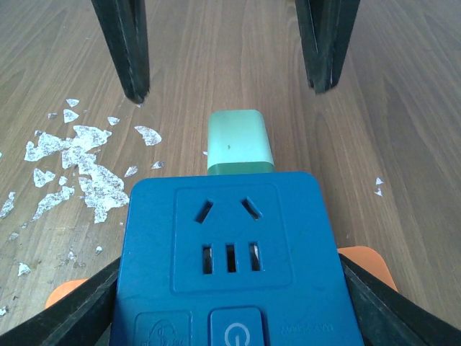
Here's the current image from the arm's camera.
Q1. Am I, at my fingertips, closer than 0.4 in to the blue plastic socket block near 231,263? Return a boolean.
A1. False

